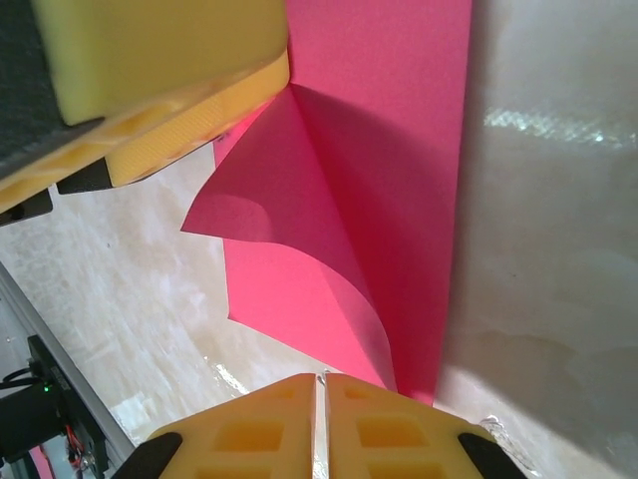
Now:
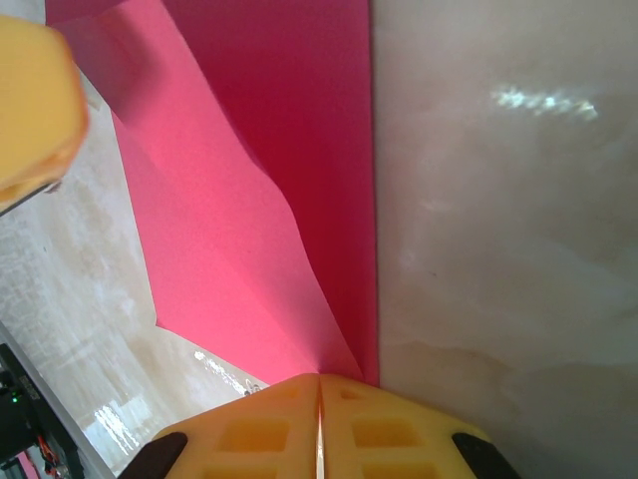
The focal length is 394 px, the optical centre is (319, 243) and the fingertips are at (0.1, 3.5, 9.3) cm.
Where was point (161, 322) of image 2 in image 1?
[233, 315]
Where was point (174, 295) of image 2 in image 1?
[253, 291]
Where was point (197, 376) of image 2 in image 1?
[266, 364]
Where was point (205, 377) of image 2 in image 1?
[275, 365]
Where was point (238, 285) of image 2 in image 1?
[325, 283]
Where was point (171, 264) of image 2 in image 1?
[255, 264]
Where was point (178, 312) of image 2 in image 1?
[254, 307]
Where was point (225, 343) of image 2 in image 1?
[301, 335]
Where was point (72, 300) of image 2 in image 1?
[131, 293]
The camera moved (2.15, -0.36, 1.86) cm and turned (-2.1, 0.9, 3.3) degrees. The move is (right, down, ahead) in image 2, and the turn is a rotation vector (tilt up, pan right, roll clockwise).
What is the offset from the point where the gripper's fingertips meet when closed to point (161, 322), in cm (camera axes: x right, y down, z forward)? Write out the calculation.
Match in image 1: (233, 315)
Lens distortion: small
Corrected for the turn = (233, 315) rotated by (2.1, -0.9, -3.3) degrees = (231, 305)
Parallax in x = 231 - 161 = 70 px
Pixels from centre = 231 - 319 = -88 px
Depth = (focal length * move right - pixels from centre * move ahead) / parallax = (394 * 2.15 - (-88) * 1.86) / 70 = (847.1 - (-163.68)) / 70 = 1010.78 / 70 = 14.4 cm
Right of the camera = (x - centre x) * depth / focal length = (161 - 319) * 14.4 / 394 = -5.8 cm
Down from the camera = (y - centre y) * depth / focal length = (322 - 243) * 14.4 / 394 = 2.9 cm
Offset = (right, down, depth) - fingertips = (-5.8, 2.9, 14.4) - (0.1, 3.5, 9.3) = (-5.9, -0.6, 5.1) cm
If I closed now, would that point be between the fingertips? no
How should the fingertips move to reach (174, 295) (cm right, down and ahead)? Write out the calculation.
Match in image 1: (253, 291)
Lens distortion: small
Corrected for the turn = (253, 291) rotated by (2.1, -0.9, -3.3) degrees = (249, 280)
Parallax in x = 249 - 174 = 75 px
Pixels from centre = 249 - 319 = -70 px
Depth = (focal length * move right - pixels from centre * move ahead) / parallax = (394 * 2.15 - (-70) * 1.86) / 75 = (847.1 - (-130.2)) / 75 = 977.3 / 75 = 13.0 cm
Right of the camera = (x - centre x) * depth / focal length = (174 - 319) * 13.0 / 394 = -4.8 cm
Down from the camera = (y - centre y) * depth / focal length = (295 - 243) * 13.0 / 394 = 1.7 cm
Offset = (right, down, depth) - fingertips = (-4.8, 1.7, 13.0) - (0.1, 3.5, 9.3) = (-4.9, -1.8, 3.7) cm
If I closed now, would that point be between the fingertips? no
